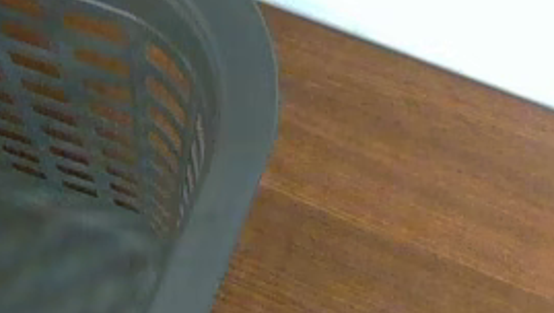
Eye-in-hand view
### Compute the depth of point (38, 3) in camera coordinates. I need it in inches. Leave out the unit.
10.5

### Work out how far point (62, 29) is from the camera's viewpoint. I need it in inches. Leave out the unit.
10.8

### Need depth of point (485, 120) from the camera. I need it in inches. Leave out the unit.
20.9

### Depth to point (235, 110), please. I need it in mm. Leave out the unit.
209

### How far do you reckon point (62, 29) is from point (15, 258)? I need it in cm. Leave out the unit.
21.5

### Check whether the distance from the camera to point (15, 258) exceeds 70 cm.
Nope

